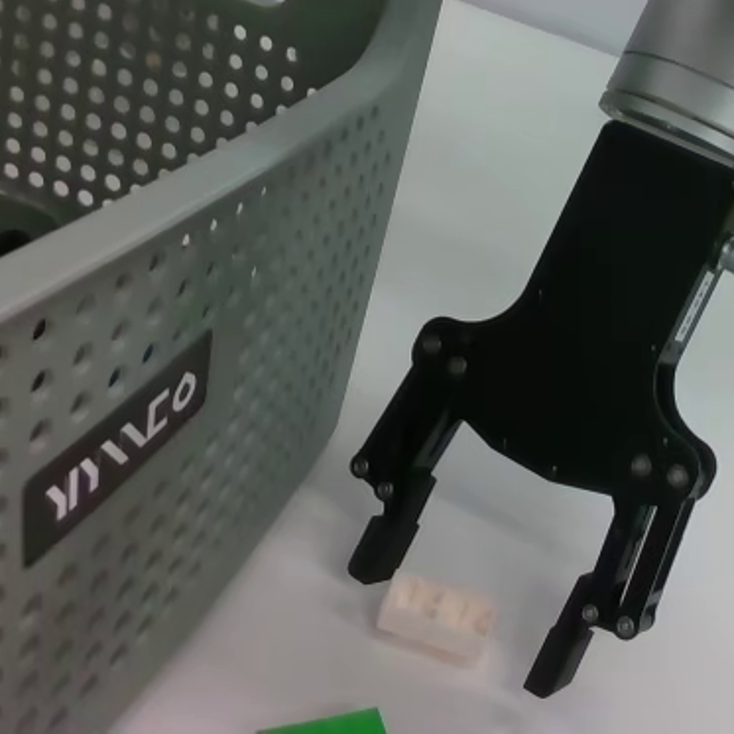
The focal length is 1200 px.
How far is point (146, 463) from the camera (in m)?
0.244
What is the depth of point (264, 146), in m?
0.237
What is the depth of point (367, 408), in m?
0.430
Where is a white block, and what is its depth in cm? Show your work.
Location: (431, 616)
Edges: (383, 598), (486, 637)
Size in the image = √((486 − 383)² + (637 − 598)²) = 110 px
Physical size ≈ 3.2 cm
Depth = focal length × physical size / size in the image = 1200 × 3.2 / 110 = 34.9 cm
